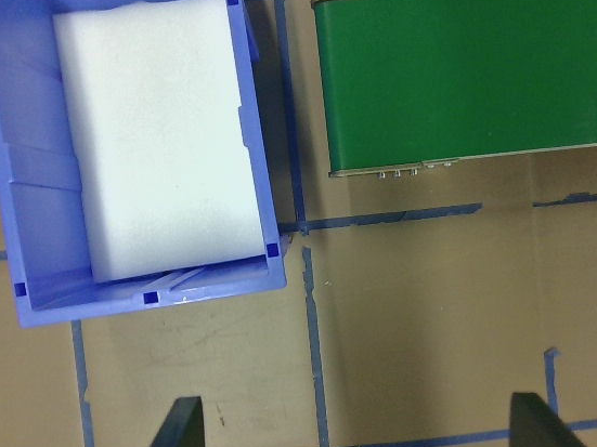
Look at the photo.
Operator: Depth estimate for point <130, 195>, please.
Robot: 48.6 cm
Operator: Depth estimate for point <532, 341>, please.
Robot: 51.8 cm
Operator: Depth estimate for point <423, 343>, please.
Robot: 52.2 cm
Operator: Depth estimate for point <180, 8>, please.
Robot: 48.0 cm
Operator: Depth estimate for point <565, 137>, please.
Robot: 43.5 cm
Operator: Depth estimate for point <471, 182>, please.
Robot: 51.4 cm
